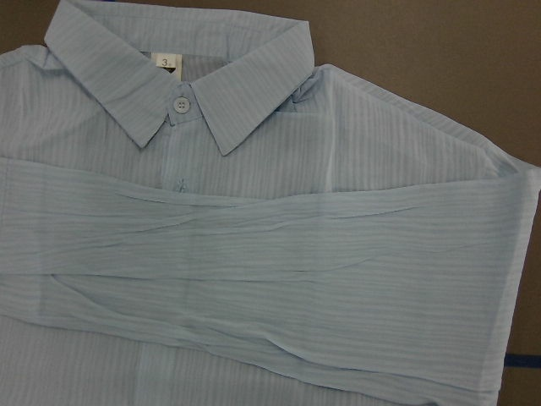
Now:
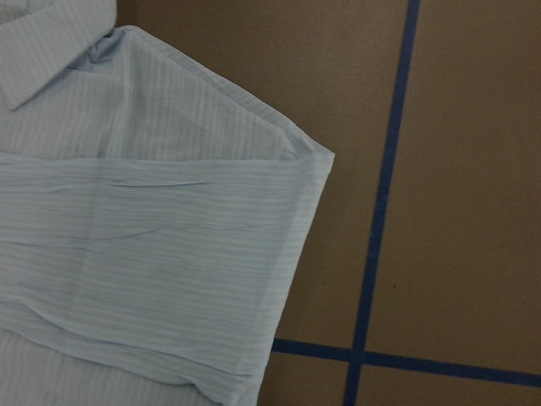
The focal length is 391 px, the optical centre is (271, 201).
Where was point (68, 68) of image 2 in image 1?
[274, 110]
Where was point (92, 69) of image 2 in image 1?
[295, 109]
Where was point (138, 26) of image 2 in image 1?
[331, 64]
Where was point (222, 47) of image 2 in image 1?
[413, 75]
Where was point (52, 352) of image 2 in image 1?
[294, 383]
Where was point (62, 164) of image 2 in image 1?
[279, 202]
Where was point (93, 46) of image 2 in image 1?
[299, 87]
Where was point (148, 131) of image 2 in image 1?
[353, 163]
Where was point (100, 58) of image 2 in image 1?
[301, 98]
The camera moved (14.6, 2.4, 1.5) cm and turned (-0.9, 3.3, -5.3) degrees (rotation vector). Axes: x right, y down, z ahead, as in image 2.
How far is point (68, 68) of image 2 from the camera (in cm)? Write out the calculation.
In image 1: (274, 110)
Lens distortion: small
With the camera's turn undone = (274, 110) rotated by (0.9, -3.3, 5.3) degrees = (260, 103)
Shift in x = 260 - 68 = 192 px
Pixels from centre = 260 - 271 = -11 px
Depth = (focal length * move right - pixels from centre * move ahead) / shift = (391 * 14.6 - (-11) * 1.5) / 192 = (5708.6 - (-16.5)) / 192 = 5725.1 / 192 = 29.8 cm
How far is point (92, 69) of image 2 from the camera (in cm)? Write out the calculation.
In image 1: (295, 109)
Lens distortion: small
With the camera's turn undone = (295, 109) rotated by (0.9, -3.3, 5.3) degrees = (281, 104)
Shift in x = 281 - 92 = 189 px
Pixels from centre = 281 - 271 = 10 px
Depth = (focal length * move right - pixels from centre * move ahead) / shift = (391 * 14.6 - 10 * 1.5) / 189 = (5708.6 - 15) / 189 = 5693.6 / 189 = 30.1 cm
